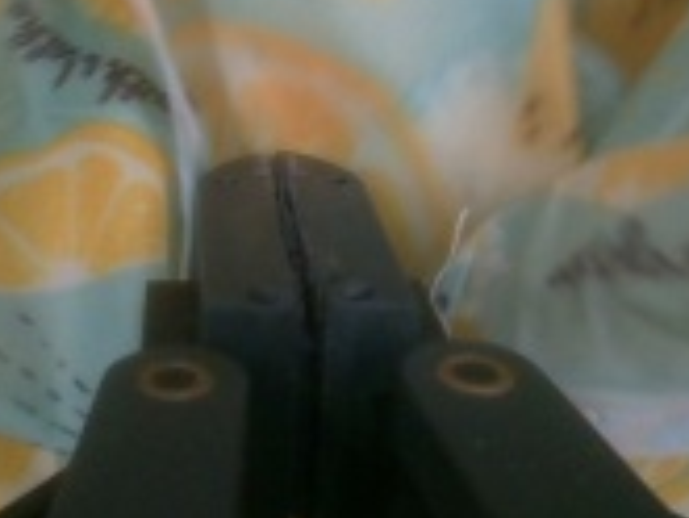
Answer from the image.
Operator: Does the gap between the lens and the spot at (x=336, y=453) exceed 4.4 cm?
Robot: Yes.
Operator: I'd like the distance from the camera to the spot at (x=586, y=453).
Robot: Maybe 6.6 cm.
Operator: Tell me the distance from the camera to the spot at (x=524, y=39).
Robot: The camera is 9.9 cm from the spot at (x=524, y=39).
